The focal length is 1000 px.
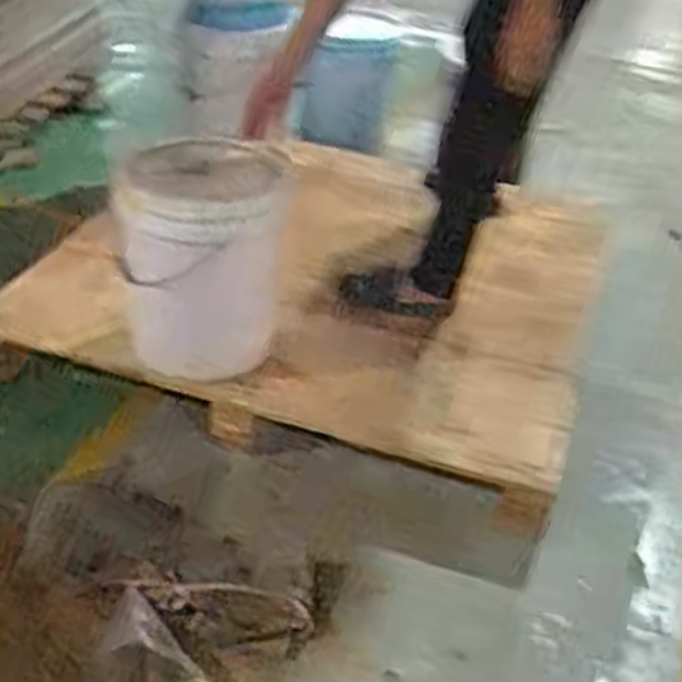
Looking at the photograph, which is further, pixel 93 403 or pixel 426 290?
pixel 426 290

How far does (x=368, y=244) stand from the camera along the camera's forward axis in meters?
2.406

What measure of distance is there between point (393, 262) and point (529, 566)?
84.9cm

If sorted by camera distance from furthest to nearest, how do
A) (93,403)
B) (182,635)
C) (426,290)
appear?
(426,290)
(93,403)
(182,635)

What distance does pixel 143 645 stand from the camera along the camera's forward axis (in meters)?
1.477

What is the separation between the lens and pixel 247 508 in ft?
5.777

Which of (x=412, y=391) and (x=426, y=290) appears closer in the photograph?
(x=412, y=391)

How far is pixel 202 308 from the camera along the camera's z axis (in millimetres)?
1794

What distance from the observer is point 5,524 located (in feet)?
5.673

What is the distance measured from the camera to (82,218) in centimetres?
266.7

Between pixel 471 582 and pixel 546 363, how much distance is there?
22.93 inches

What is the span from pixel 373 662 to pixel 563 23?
1136 millimetres

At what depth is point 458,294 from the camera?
7.143 feet

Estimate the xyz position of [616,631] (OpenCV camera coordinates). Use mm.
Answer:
(437, 462, 1629)

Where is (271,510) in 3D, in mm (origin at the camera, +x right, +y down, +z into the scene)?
(-122, 297, 1755)

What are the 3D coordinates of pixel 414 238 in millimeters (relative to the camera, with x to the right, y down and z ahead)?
(173, -244, 2378)

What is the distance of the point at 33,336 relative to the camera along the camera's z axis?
6.380 ft

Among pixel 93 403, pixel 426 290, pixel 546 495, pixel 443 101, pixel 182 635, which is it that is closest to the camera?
pixel 182 635

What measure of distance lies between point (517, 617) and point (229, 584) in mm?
465

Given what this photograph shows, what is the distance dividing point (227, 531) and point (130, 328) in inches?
17.37

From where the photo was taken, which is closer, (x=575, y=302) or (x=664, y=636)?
(x=664, y=636)

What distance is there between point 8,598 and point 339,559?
1.723 ft

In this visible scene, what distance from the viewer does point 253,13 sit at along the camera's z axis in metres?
2.499
